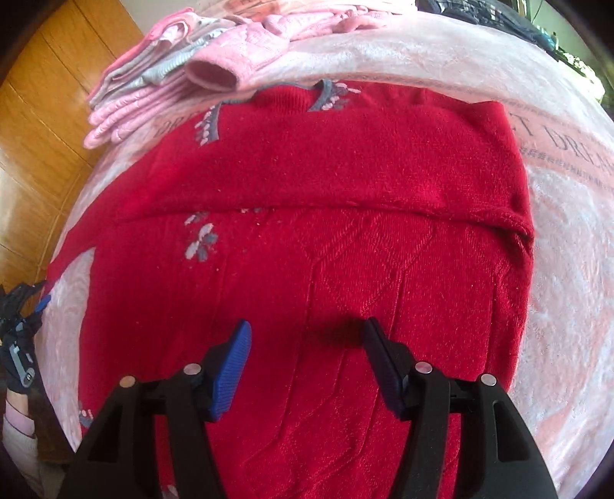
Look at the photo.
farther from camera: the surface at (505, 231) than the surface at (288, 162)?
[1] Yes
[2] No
2

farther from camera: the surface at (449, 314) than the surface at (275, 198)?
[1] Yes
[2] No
2

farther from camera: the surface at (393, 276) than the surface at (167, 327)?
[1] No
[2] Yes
1

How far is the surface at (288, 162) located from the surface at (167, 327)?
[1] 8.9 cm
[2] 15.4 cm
2

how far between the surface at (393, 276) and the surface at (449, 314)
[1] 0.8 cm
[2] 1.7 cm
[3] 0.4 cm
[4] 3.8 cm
4

